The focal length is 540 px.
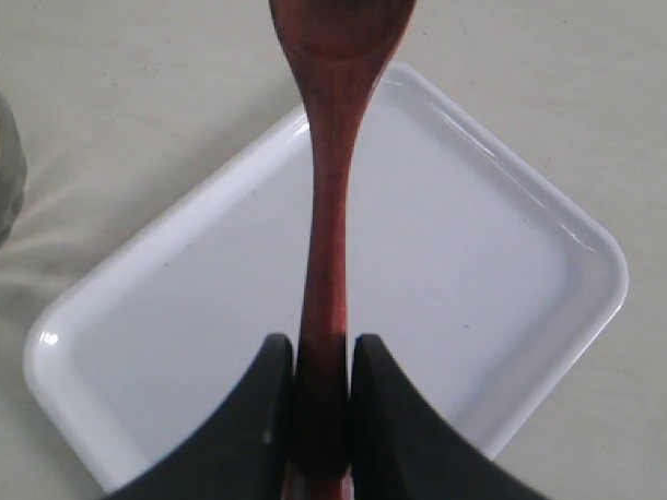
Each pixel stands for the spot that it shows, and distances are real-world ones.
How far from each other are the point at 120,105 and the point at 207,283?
120mm

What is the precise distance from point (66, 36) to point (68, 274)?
0.150m

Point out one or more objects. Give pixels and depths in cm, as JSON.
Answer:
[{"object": "tray", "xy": [470, 286], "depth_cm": 28.4}, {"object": "spoon", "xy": [329, 188], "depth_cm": 12.3}]

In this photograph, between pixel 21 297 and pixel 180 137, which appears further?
pixel 180 137

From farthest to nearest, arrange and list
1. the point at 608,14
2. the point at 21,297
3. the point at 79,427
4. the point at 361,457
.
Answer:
the point at 608,14 → the point at 21,297 → the point at 79,427 → the point at 361,457

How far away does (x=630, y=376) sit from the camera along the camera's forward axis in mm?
274

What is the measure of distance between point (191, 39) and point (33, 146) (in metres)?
0.110

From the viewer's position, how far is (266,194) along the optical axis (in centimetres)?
29.5

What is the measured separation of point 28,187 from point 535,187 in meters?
0.275

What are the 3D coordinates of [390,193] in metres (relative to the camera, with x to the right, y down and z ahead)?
(0.032, -0.031, 0.298)

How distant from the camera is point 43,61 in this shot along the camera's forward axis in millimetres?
314

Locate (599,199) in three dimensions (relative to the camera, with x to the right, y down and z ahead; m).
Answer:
(0.148, -0.028, 0.304)

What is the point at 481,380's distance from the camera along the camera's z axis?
270mm

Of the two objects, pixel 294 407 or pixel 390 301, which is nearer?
pixel 294 407

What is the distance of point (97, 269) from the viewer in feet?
0.885

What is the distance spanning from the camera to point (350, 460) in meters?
0.105

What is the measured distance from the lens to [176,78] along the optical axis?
316mm

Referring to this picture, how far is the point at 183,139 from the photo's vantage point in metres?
0.303
